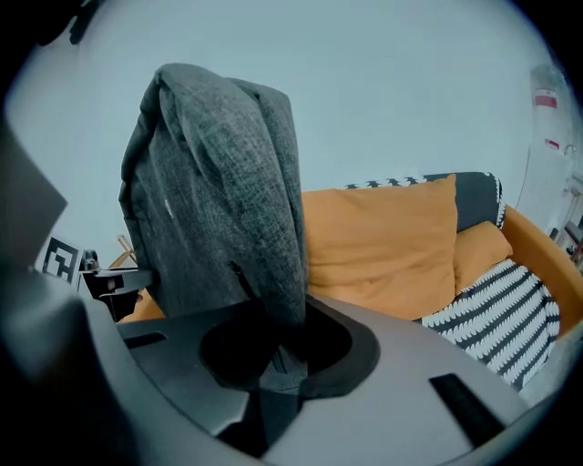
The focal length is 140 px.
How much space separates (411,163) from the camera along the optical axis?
1.046 feet

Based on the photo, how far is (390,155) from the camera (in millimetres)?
323

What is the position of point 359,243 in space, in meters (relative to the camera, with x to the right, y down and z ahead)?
(0.143, 0.029, 0.278)

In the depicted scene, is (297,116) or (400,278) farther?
(297,116)

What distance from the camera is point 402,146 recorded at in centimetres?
30.2

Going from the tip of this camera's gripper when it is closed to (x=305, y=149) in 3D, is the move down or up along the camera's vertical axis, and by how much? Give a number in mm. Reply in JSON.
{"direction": "up", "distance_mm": 281}

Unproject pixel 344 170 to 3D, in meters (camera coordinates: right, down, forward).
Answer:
(0.154, -0.174, 0.373)

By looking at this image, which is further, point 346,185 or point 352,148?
point 346,185

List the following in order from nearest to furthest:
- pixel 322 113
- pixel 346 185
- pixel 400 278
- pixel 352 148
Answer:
pixel 400 278 < pixel 322 113 < pixel 352 148 < pixel 346 185

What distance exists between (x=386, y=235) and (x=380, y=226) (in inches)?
0.94

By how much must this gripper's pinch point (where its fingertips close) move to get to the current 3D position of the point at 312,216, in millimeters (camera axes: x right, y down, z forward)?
(55, -85, 210)

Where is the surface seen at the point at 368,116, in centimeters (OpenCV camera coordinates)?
(20.5, -30.7, 28.0)

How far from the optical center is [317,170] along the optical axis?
386 millimetres

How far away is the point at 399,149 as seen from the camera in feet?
1.01

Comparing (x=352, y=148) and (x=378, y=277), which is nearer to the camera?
(x=378, y=277)

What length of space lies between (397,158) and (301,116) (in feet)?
0.99

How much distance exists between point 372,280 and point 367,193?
19.9 centimetres

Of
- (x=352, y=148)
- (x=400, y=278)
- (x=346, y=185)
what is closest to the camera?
(x=400, y=278)

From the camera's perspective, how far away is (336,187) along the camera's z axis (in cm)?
40.3

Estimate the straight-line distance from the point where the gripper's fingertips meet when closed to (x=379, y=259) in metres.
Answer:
0.25

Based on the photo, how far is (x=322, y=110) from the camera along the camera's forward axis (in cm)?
29.5

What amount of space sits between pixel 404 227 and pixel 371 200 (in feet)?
0.31

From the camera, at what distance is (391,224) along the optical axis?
0.26m

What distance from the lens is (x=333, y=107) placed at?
0.29 metres

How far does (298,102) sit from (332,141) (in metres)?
0.14

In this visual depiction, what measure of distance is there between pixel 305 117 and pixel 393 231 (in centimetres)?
35.9
